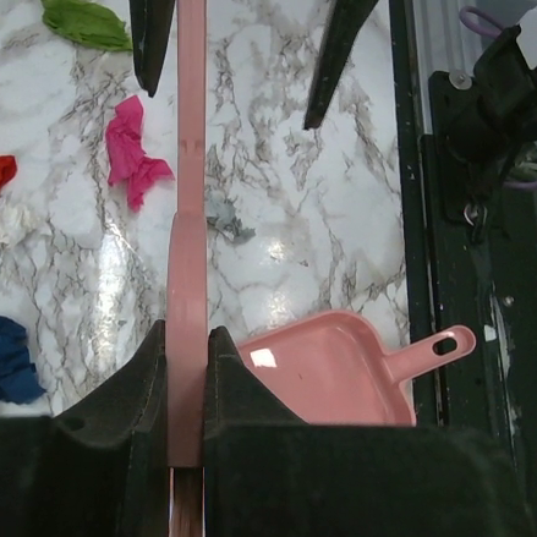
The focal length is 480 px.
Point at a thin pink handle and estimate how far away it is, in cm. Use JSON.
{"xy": [411, 362], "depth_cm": 41.9}
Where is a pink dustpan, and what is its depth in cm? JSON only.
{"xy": [327, 363], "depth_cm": 43.8}
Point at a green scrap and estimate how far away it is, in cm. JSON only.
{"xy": [87, 23], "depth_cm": 49.4}
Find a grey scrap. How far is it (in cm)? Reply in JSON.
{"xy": [220, 211], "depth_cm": 45.6}
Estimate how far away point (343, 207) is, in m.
0.497
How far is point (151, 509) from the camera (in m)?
0.077
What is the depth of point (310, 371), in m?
0.433
